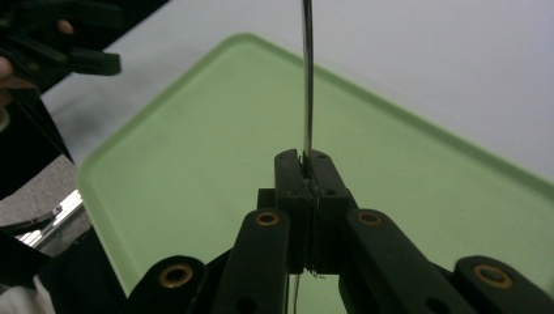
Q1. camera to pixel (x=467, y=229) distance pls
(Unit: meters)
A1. 0.195 meters

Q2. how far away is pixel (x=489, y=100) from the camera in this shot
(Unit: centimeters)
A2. 23.7 centimeters

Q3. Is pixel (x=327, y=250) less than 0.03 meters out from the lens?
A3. no

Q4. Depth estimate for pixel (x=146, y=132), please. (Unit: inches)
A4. 13.1 inches

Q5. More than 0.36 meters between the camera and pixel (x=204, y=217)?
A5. no

